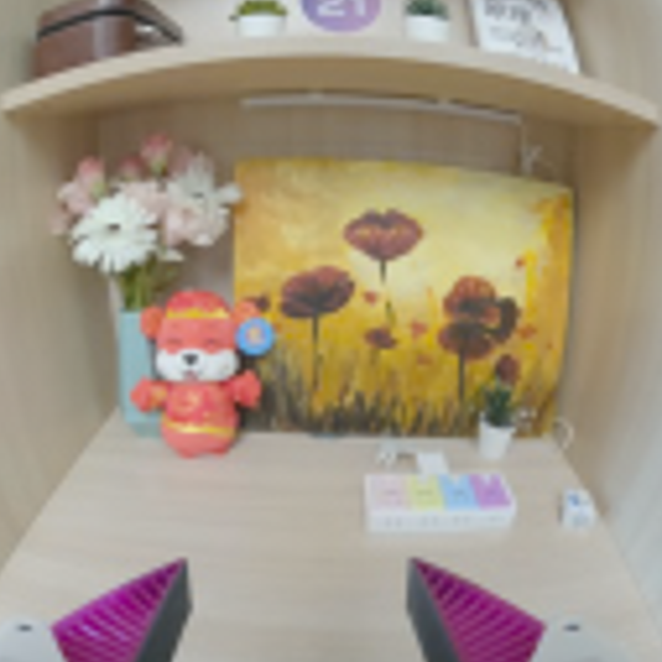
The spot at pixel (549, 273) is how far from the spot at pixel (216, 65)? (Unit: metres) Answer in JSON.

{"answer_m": 0.522}

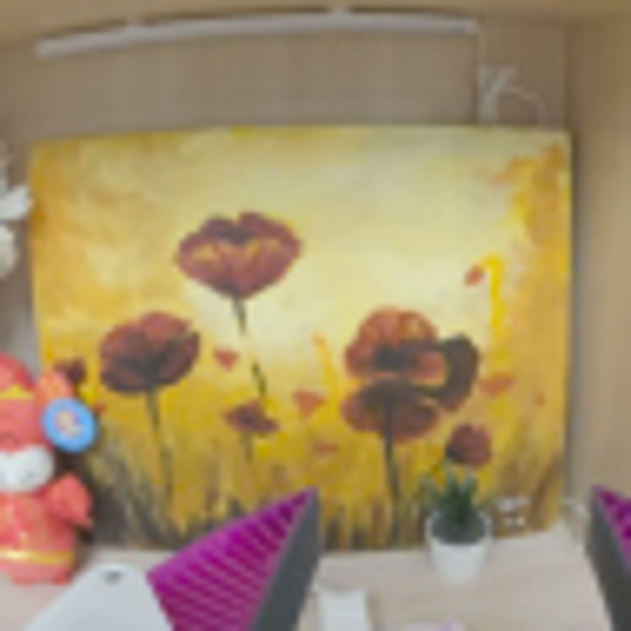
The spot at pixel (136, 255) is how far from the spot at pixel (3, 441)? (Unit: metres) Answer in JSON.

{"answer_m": 0.213}

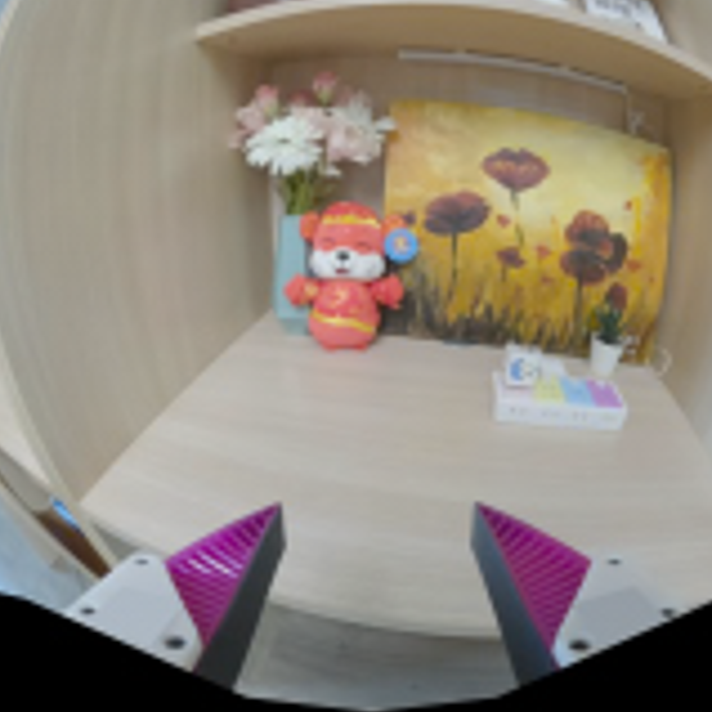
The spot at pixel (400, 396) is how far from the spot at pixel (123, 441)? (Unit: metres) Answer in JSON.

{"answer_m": 0.362}

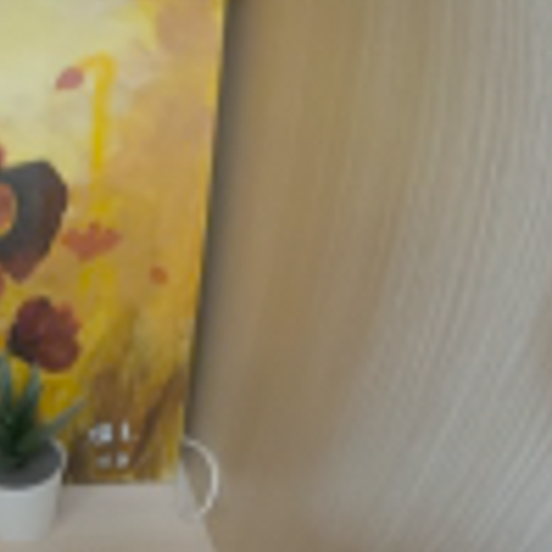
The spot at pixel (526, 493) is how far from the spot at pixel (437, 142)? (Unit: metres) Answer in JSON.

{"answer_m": 0.106}

